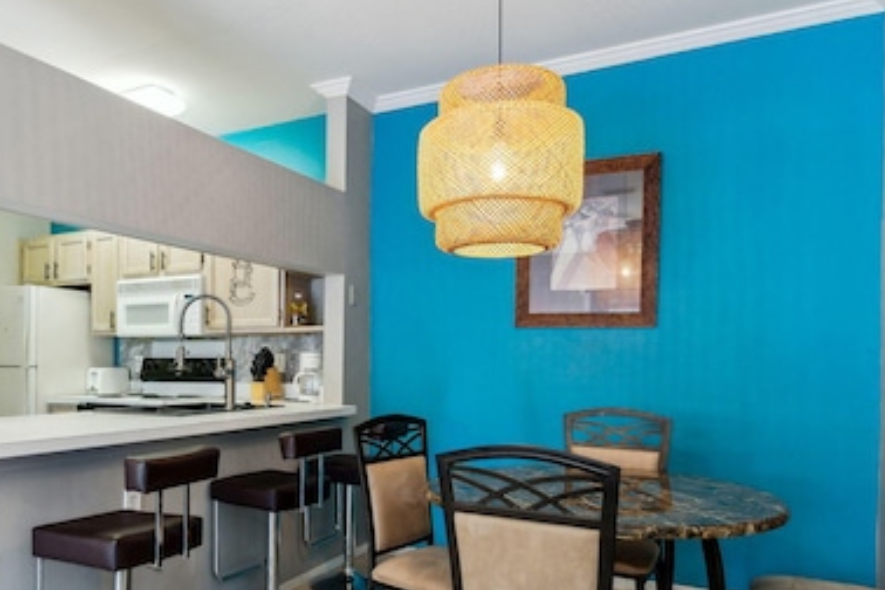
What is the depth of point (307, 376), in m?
4.64
